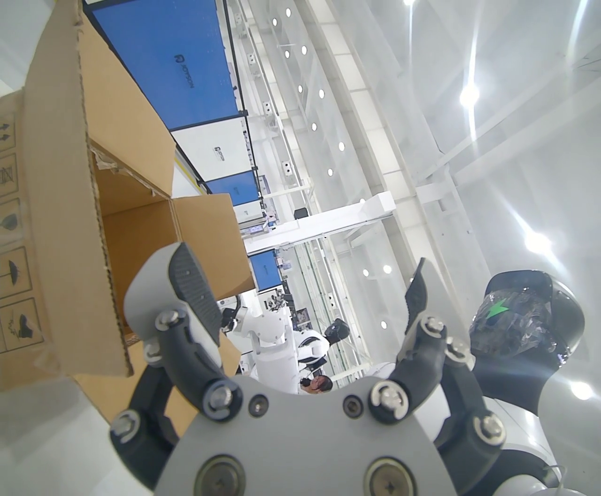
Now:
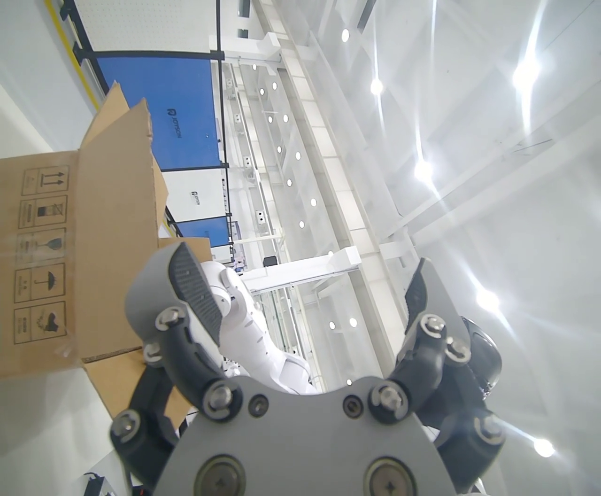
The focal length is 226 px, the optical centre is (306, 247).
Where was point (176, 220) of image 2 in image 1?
[205, 179]
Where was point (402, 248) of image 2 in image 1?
[441, 190]
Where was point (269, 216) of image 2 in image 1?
[296, 166]
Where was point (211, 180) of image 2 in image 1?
[232, 133]
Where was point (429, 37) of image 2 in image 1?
out of view
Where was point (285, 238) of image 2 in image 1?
[314, 189]
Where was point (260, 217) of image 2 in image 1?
[287, 168]
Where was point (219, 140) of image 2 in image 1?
[234, 87]
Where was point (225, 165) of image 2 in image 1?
[244, 113]
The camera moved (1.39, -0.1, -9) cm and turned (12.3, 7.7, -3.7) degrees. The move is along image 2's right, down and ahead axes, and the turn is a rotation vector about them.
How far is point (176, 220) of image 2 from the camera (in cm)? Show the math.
Same point in image 1: (205, 179)
Lens distortion: small
Corrected for the turn = (205, 179) rotated by (-12.3, -7.7, 3.7) degrees = (175, 219)
Parallax in x = 175 - 176 = -1 px, too small to triangulate
Estimated depth: about 392.8 cm
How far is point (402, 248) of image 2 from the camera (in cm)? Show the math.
Same point in image 1: (441, 190)
Lens distortion: small
Corrected for the turn = (441, 190) rotated by (-12.3, -7.7, 3.7) degrees = (401, 249)
Parallax in x = 401 - 402 = -1 px, too small to triangulate
Estimated depth: about 475.7 cm
